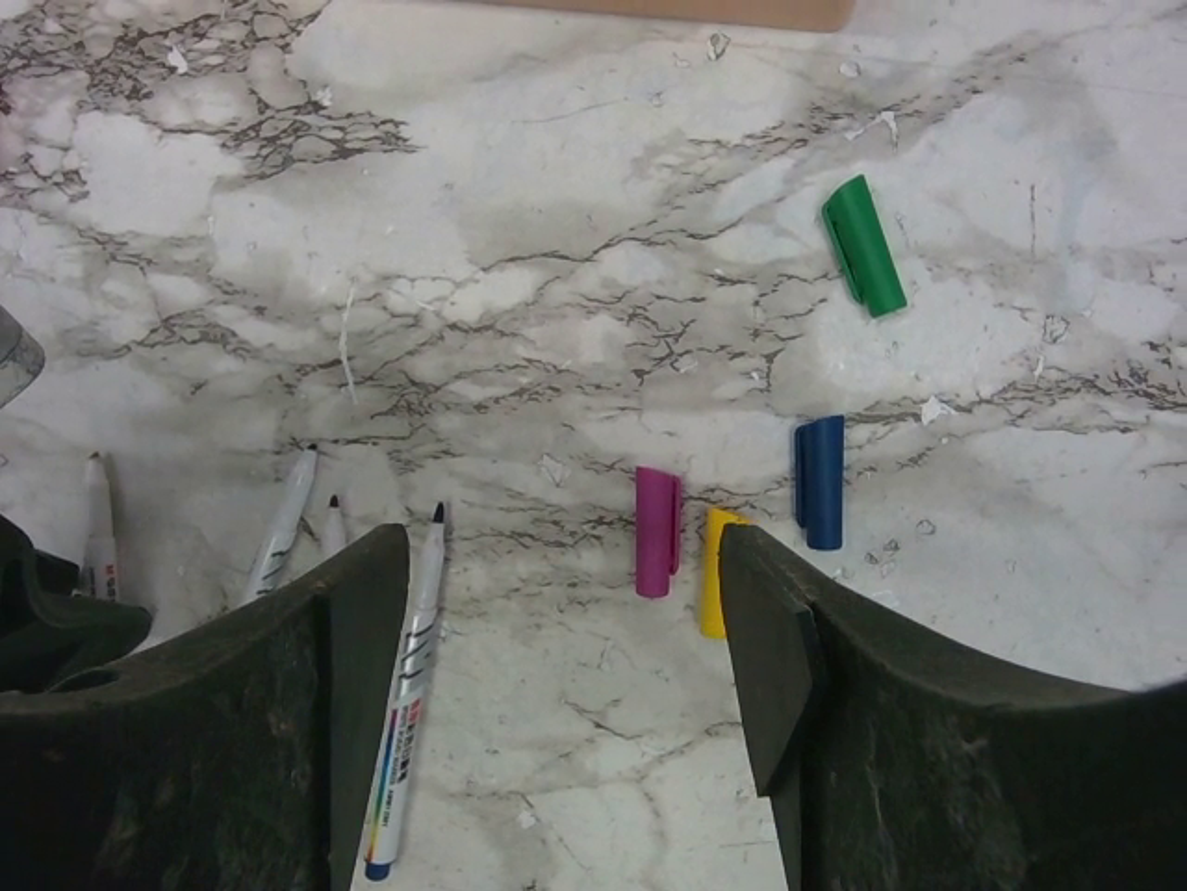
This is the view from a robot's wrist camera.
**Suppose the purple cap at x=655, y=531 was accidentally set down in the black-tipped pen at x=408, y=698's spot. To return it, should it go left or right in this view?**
right

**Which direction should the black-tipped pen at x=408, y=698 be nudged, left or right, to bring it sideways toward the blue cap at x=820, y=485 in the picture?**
right

